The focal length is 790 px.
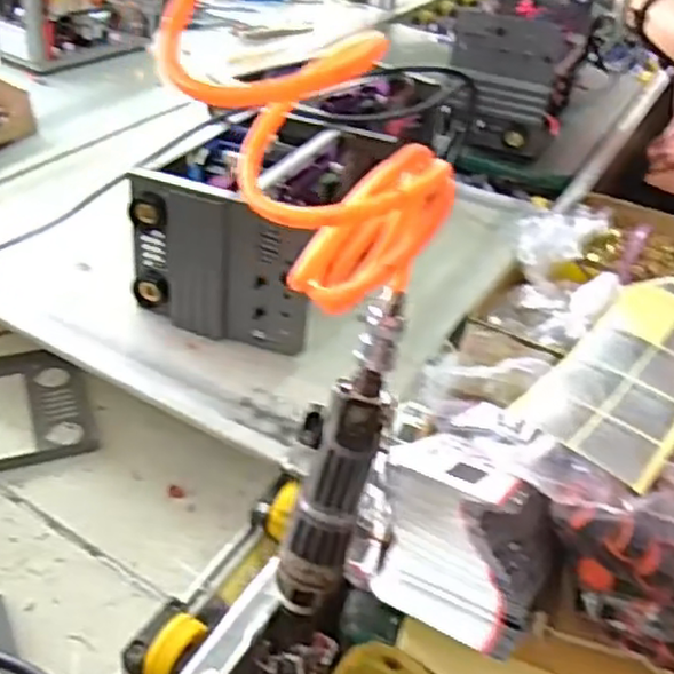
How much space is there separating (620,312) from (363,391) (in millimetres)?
307

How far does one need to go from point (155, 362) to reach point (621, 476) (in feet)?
1.359

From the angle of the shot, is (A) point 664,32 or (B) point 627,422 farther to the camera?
(A) point 664,32

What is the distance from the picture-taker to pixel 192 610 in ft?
1.875

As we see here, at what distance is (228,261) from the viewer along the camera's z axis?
70.7 cm

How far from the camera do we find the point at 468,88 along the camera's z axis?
0.990m

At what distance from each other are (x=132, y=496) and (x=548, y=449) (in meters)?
0.357

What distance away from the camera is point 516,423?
0.540 meters

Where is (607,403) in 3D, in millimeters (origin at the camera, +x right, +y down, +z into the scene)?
(183, 43, 562)

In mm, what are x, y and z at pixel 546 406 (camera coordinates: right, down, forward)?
(138, 45, 545)

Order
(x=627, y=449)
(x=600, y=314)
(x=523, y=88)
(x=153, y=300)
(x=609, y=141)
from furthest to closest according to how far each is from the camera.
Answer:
(x=609, y=141) → (x=523, y=88) → (x=153, y=300) → (x=600, y=314) → (x=627, y=449)

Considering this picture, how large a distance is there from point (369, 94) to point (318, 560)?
0.645 metres

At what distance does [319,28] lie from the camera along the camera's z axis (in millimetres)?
1606

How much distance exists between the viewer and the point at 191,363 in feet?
2.393

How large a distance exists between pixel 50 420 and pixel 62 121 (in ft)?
1.838

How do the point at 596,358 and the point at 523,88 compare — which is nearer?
the point at 596,358

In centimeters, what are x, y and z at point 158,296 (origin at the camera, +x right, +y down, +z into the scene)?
(-17.2, -3.9, 74.8)

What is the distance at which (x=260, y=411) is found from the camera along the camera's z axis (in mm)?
682

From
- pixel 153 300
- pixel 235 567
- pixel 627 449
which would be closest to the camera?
pixel 627 449

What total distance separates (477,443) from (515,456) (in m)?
0.034

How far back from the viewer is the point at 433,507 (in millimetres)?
486

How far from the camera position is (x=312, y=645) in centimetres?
53.1

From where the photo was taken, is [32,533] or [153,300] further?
[153,300]
